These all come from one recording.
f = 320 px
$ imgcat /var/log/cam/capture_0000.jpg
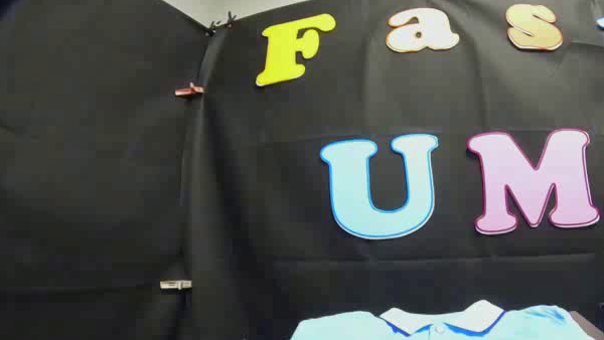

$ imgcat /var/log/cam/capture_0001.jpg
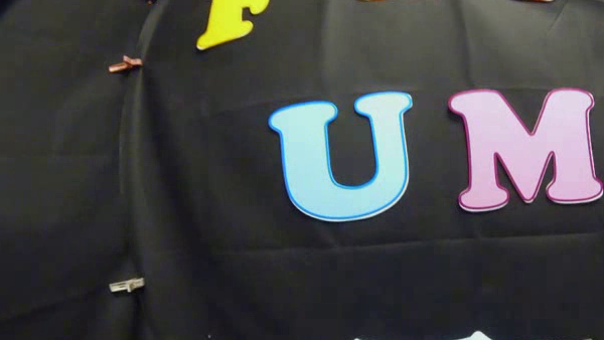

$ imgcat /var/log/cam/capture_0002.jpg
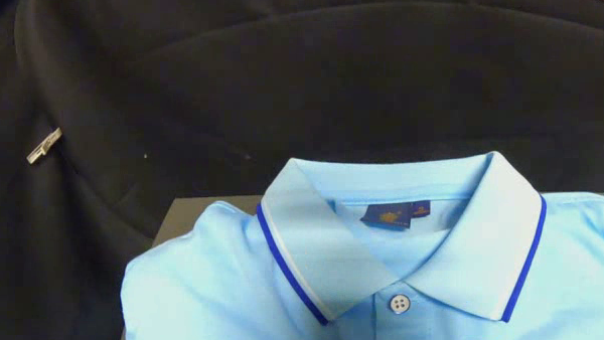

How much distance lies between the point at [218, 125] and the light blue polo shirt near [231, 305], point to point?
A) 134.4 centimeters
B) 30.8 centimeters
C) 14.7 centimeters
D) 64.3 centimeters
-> D
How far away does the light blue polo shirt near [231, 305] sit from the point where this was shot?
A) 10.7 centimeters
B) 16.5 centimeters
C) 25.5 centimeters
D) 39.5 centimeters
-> B
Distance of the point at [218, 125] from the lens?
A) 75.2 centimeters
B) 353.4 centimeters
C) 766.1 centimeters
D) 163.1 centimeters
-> A
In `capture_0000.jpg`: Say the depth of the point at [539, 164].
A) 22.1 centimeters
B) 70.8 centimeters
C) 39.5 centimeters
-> B
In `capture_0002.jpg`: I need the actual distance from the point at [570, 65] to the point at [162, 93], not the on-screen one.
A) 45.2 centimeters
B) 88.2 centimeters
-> B
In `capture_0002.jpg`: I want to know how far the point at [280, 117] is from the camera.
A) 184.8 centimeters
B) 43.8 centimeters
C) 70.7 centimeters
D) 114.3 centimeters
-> C
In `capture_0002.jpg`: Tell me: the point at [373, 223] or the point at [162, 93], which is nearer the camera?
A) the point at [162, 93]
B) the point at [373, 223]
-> B
